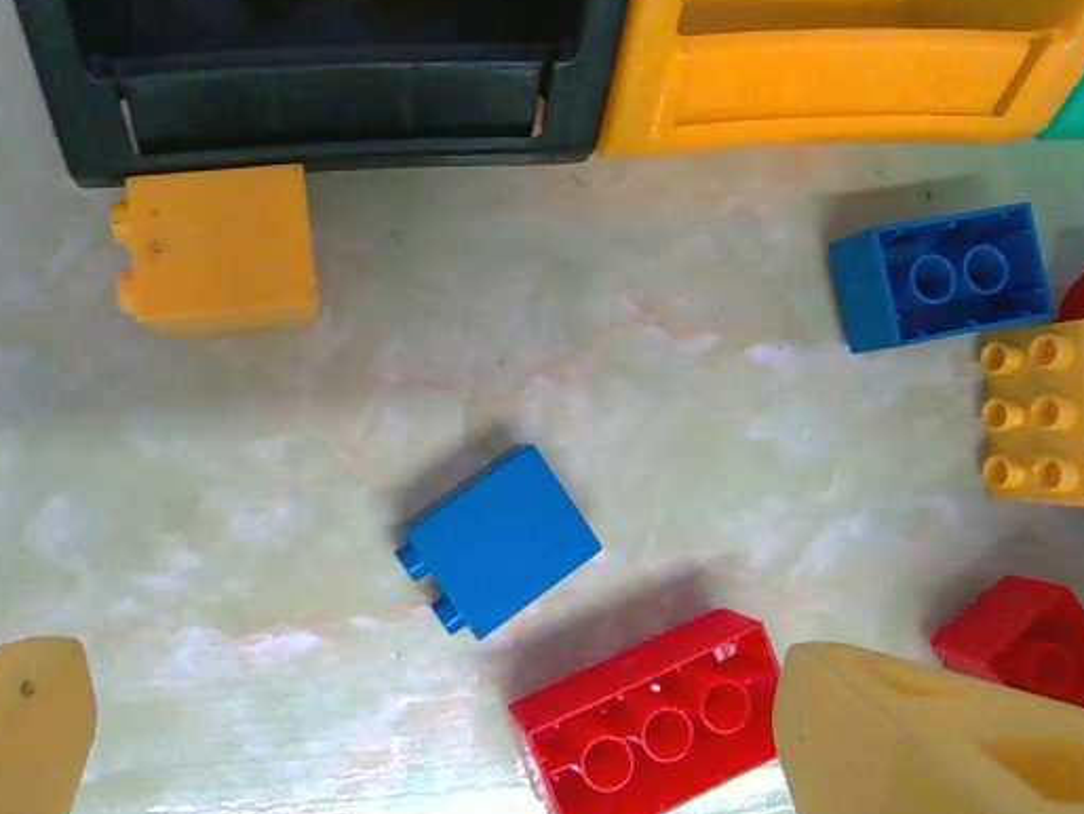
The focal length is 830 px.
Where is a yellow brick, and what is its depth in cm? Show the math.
Location: (220, 241)
Endpoints: (132, 258), (311, 243)
Apparent size = sqrt((311 - 132)^2 + (258 - 243)^2) = 180 px
Real size: about 3.8 cm
Distance from the camera = focal length * real size / apparent size = 830 * 3.8 / 180 = 17.5 cm
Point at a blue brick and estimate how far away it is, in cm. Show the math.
Location: (511, 532)
Endpoints: (439, 586), (565, 495)
Apparent size = sqrt((565 - 439)^2 + (586 - 495)^2) = 155 px
Real size: about 3.8 cm
Distance from the camera = focal length * real size / apparent size = 830 * 3.8 / 155 = 20.3 cm
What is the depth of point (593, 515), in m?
0.220
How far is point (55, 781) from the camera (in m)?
0.086
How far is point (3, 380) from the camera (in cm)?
20.2
